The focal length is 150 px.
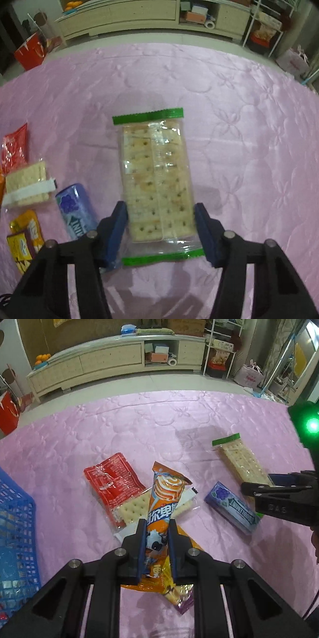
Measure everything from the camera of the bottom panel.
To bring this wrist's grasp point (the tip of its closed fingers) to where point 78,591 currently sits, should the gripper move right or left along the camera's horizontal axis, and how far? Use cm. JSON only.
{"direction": "left", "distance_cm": 3.3}

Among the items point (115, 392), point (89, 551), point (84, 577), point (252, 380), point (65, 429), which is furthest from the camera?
point (252, 380)

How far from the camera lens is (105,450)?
219mm

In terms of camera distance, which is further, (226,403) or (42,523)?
(226,403)

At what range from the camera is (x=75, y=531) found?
16.1 centimetres

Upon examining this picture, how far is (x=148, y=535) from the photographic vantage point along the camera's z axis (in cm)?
10.1

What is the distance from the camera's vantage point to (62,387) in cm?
102.9

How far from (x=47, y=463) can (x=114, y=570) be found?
0.236m

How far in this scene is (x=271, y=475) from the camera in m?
0.188

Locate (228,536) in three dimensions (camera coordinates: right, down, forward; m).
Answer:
(0.087, 0.072, 0.166)

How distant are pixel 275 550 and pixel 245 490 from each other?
10.7 cm

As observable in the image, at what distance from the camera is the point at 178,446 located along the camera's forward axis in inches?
8.92

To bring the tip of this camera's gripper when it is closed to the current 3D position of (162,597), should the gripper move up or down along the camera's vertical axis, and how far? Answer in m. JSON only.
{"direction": "down", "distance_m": 0.094}

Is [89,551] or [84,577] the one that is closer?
[84,577]

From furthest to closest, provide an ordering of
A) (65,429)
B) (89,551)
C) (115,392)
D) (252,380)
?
(252,380), (115,392), (65,429), (89,551)

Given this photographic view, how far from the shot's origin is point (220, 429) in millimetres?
251

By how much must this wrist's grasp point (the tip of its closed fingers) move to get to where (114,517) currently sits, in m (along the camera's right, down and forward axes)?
(-0.048, 0.005, 0.032)

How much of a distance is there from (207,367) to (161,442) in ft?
4.978

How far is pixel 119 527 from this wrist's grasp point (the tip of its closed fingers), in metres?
0.053

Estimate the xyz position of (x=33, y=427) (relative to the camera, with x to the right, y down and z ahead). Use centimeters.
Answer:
(-30.6, -12.9, 25.3)

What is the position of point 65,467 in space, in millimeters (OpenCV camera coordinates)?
(-148, -18, 203)

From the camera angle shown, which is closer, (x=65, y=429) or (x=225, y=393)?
(x=65, y=429)

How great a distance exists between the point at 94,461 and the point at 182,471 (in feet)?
0.421

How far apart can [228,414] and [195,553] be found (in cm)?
29.5

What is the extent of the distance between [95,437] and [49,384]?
4.704 feet

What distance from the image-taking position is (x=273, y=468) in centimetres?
21.8

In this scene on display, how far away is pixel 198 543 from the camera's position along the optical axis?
16.3 centimetres
